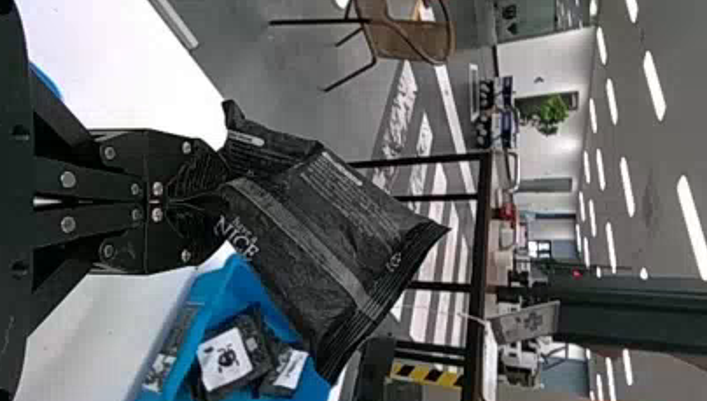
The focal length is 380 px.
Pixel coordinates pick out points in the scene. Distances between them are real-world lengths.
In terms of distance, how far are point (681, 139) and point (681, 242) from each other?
1211 mm

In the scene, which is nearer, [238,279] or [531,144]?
[238,279]

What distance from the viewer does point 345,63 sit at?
8.401ft

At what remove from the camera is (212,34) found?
4.950 ft

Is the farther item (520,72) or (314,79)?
(520,72)

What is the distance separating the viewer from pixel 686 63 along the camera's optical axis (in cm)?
429.0

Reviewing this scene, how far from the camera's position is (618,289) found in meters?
1.673

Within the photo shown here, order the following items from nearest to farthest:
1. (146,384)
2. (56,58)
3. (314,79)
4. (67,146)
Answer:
(67,146)
(56,58)
(146,384)
(314,79)

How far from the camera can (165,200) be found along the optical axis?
5.70 inches

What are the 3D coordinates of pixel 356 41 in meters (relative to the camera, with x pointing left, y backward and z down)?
(-0.017, -2.702, -1.139)

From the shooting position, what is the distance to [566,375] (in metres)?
7.550

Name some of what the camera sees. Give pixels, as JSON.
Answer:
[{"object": "held packet", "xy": [329, 221]}, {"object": "strip", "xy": [426, 375]}]

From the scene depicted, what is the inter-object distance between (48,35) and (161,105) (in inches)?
4.61

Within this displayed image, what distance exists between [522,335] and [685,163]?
439.4cm

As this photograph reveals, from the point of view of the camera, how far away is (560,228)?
8.616 m

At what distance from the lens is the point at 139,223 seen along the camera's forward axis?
0.134 metres

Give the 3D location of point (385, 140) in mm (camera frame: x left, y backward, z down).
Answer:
(-270, -3187, -500)

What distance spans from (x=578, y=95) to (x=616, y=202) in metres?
2.699
